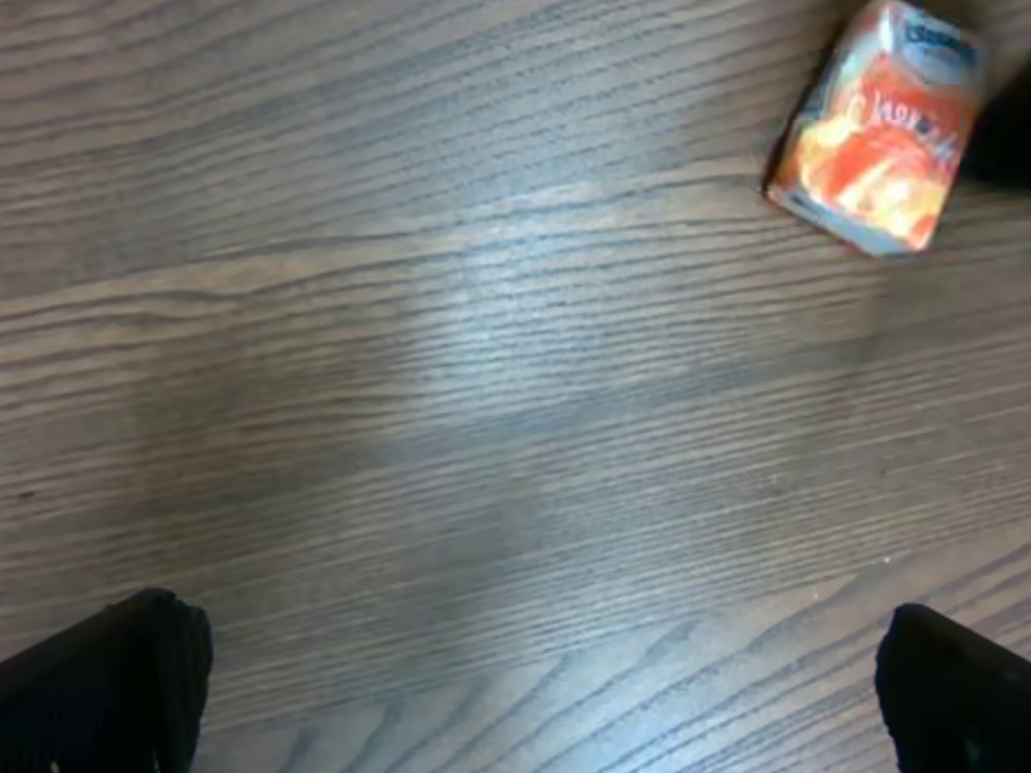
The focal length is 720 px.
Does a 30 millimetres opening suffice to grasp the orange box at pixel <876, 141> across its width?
nope
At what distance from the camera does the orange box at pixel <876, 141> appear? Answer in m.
0.240 metres
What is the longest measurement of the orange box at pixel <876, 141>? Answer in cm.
7.8 centimetres
